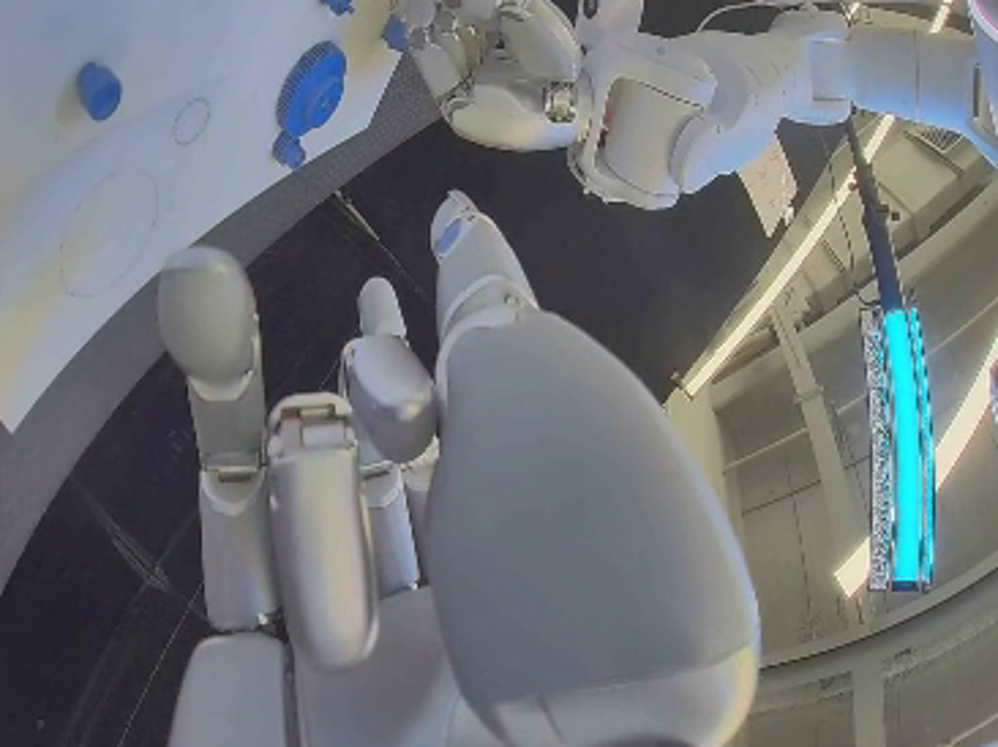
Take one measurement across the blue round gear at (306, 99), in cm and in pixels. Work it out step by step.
Real size ≈ 6.0 cm
Endpoints: (289, 136), (334, 45)
Size in the image = √((334 − 289)² + (136 − 45)²) = 102 px
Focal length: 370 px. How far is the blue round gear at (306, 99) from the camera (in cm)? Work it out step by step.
Distance = focal length × real size / size in the image = 370 × 6.0 / 102 = 21.8 cm
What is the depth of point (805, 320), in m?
2.743
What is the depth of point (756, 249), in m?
1.070
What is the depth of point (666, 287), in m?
1.130
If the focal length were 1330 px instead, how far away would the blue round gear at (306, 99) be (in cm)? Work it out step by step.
Distance = focal length × real size / size in the image = 1330 × 6.0 / 102 = 78.2 cm
